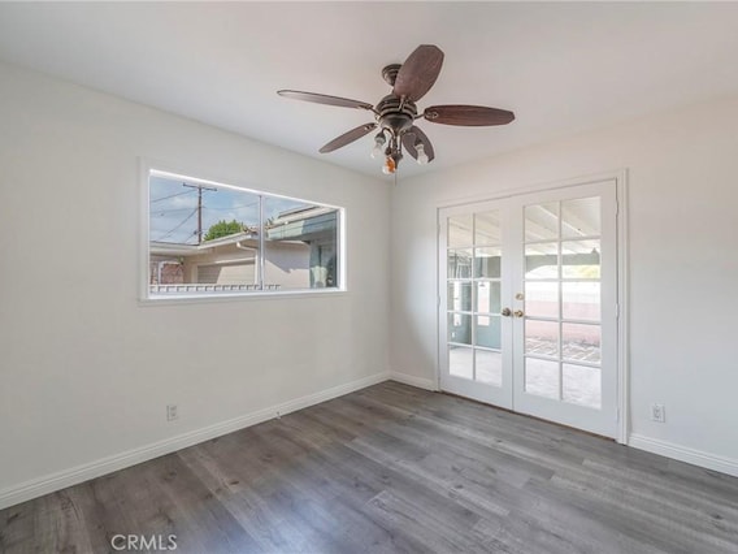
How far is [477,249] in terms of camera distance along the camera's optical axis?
3.56m

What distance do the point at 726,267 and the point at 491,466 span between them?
206 cm

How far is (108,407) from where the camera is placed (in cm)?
240

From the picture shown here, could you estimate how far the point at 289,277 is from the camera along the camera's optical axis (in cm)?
362

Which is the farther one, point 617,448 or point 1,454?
point 617,448

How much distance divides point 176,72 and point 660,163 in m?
3.35

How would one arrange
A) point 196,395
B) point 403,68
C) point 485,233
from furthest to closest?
point 485,233
point 196,395
point 403,68

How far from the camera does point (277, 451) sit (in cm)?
265

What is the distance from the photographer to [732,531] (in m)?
1.72

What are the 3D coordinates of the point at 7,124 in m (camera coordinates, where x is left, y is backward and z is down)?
(2.07, -2.09, -0.88)

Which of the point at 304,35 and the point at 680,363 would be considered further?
the point at 680,363

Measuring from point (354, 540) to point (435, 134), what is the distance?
2873 mm

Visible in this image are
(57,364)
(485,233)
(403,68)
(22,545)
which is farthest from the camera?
(485,233)

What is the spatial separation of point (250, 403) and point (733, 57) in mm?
4063

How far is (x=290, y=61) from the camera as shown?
6.58ft

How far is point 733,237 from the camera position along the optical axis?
217 cm

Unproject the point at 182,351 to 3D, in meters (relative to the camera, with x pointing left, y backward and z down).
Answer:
(1.43, -2.73, 0.57)

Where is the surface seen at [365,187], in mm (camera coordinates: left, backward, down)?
(29, -4115, -1057)

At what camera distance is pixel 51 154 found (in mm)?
2221

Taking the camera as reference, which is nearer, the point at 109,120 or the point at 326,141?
the point at 109,120

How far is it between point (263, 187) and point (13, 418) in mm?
2238

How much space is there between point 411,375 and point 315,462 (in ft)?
6.23

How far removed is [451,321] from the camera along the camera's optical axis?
3.81 meters
